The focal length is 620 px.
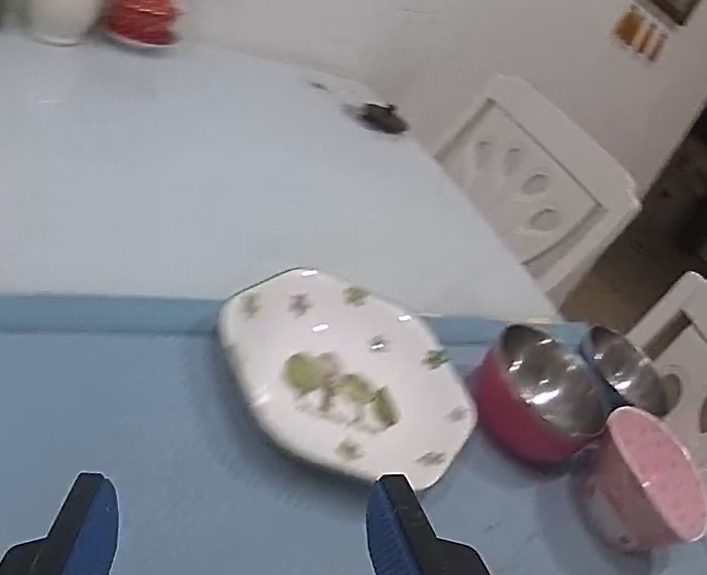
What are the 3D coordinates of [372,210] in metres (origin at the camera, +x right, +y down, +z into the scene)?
(0.022, -0.084, 0.679)

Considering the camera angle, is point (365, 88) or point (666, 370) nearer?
point (666, 370)

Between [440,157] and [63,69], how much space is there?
0.619m

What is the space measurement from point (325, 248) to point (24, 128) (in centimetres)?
30.2

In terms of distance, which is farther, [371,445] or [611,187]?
[611,187]

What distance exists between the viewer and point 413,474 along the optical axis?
0.365 metres

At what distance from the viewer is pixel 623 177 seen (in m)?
0.793

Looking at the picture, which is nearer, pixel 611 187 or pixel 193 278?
pixel 193 278

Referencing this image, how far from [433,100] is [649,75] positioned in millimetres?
641

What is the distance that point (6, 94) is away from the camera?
0.529 meters

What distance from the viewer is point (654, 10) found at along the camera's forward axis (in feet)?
3.961

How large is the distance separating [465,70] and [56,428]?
103.8 centimetres

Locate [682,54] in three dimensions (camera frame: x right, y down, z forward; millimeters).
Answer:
(862, -592, 1346)

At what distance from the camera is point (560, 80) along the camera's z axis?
123.9 centimetres

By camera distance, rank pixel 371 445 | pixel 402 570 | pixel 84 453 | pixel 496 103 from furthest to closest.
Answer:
pixel 496 103 → pixel 371 445 → pixel 84 453 → pixel 402 570

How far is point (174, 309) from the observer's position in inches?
15.63

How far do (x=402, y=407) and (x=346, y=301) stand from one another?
3.54 inches

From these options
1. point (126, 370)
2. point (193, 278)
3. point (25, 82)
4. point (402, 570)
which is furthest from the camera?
point (25, 82)

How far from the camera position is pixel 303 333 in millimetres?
435

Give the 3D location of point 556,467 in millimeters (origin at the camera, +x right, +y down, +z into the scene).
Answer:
(171, 143, 476)

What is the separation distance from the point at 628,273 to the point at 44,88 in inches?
132.57

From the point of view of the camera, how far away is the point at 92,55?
0.681m

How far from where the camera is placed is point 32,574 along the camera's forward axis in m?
0.072
